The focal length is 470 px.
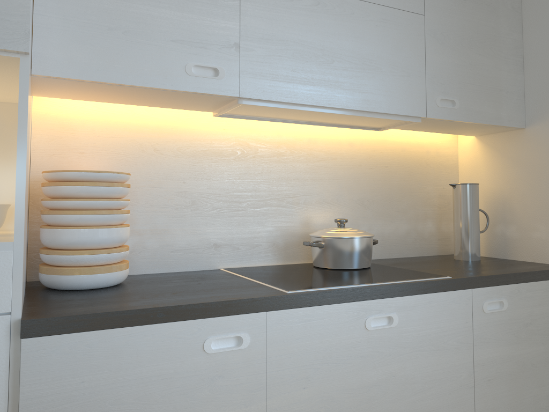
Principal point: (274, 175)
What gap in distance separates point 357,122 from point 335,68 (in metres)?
0.32

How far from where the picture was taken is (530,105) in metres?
2.14

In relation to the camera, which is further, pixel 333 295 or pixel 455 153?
pixel 455 153

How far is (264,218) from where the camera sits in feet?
6.48

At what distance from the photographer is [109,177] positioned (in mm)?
1449

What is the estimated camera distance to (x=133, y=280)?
1590 mm

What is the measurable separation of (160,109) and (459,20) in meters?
1.30

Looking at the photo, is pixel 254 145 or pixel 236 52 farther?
pixel 254 145

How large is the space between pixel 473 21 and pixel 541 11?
0.34 m

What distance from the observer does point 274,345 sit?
1315 millimetres

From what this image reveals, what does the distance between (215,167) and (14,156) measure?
703 millimetres

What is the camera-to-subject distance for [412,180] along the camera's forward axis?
2.34 m

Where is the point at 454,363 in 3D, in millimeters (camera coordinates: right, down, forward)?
(614, 637, 1614)

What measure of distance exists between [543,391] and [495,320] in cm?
39

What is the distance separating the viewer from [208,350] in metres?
1.23

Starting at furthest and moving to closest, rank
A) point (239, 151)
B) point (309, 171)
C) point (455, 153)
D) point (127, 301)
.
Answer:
point (455, 153) → point (309, 171) → point (239, 151) → point (127, 301)

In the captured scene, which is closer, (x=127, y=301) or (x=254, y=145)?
(x=127, y=301)

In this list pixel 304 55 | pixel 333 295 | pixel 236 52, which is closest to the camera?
pixel 333 295

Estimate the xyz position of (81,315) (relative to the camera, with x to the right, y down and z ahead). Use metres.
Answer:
(-0.45, 0.32, 1.10)

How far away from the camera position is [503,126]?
6.93 feet

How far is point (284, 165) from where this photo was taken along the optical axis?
203 centimetres

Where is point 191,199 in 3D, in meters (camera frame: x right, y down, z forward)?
(-0.32, 0.09, 1.84)

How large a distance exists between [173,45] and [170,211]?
648 millimetres
